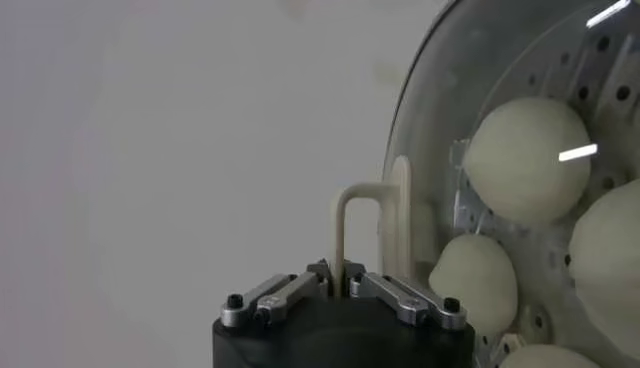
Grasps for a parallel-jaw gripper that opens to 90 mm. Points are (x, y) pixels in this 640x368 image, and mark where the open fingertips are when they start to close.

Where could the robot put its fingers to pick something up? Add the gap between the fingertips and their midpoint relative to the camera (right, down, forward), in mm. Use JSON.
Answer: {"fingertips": [[514, 224], [546, 87]], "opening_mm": 86, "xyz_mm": [129, -16, 202]}

